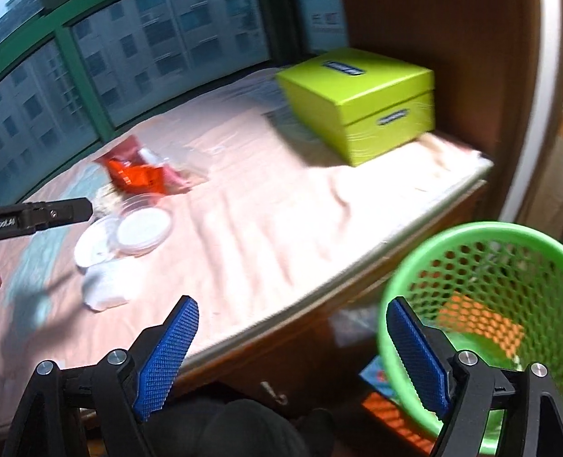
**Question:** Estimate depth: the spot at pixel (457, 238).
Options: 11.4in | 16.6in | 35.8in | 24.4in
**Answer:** 11.4in

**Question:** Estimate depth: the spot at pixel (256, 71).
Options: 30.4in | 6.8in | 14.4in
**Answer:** 30.4in

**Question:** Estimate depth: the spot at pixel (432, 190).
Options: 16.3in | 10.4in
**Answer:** 10.4in

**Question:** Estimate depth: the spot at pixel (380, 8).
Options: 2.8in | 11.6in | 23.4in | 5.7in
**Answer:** 11.6in

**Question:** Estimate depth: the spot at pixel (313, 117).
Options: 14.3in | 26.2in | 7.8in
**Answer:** 14.3in

